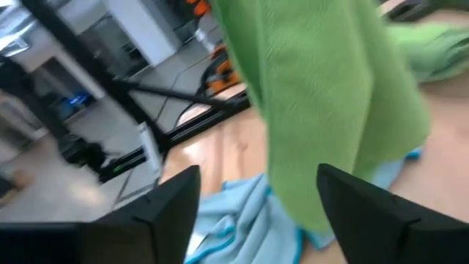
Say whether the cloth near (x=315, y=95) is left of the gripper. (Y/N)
N

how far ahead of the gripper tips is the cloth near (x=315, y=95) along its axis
6 cm

